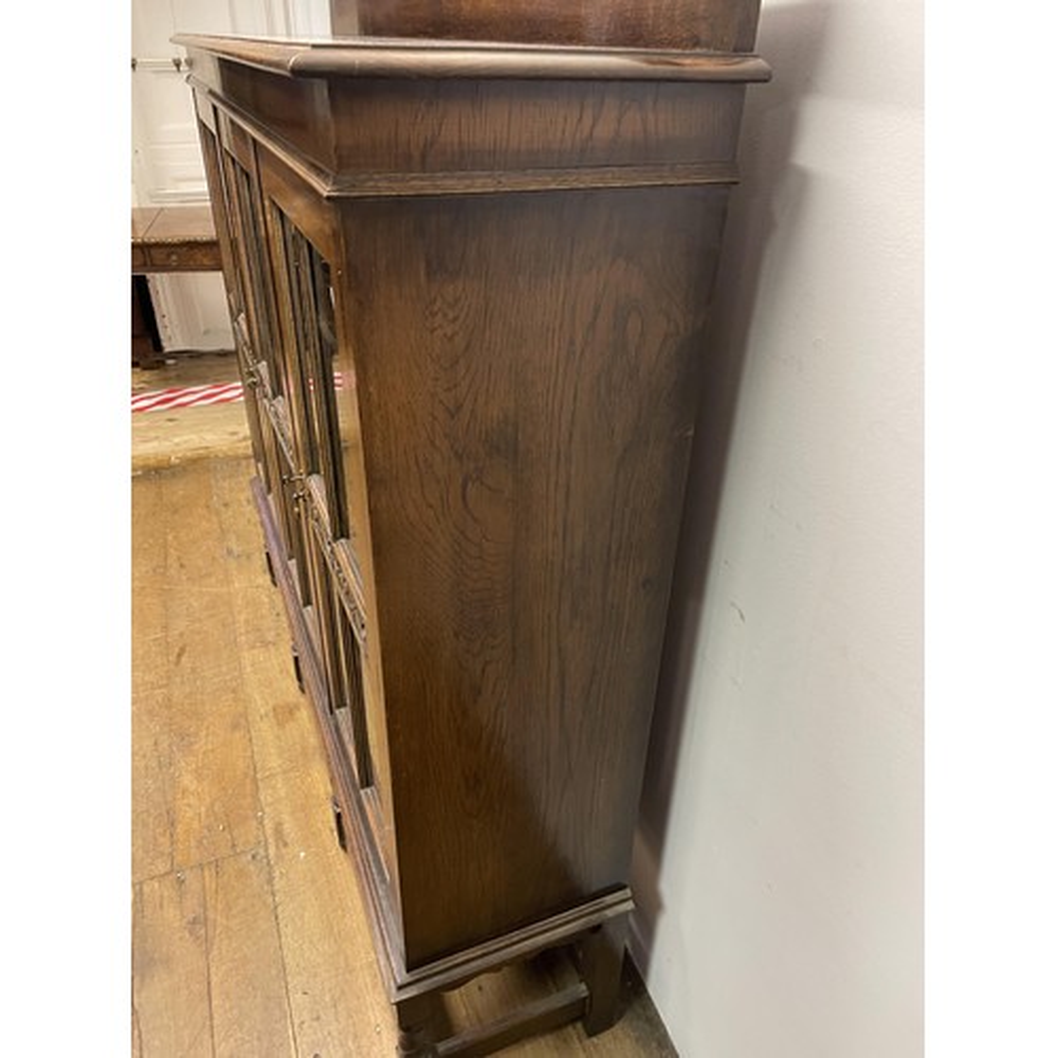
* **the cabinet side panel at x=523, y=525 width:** 1 foot
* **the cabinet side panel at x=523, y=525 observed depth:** 5 feet
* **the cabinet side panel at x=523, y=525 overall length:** 3 feet
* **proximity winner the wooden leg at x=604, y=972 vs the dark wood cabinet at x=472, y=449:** the dark wood cabinet
